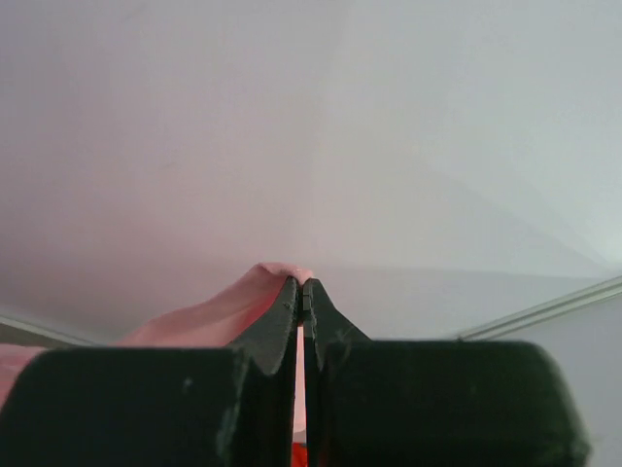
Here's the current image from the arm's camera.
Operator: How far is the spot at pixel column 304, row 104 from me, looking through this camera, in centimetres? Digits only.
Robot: 37.7
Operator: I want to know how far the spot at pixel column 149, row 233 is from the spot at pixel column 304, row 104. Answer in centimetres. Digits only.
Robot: 26.3
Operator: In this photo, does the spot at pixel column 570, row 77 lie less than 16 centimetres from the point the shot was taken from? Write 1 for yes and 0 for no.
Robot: 0
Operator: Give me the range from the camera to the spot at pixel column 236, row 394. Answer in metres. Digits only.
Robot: 0.032
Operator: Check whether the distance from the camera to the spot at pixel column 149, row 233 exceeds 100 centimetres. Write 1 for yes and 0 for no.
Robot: 0
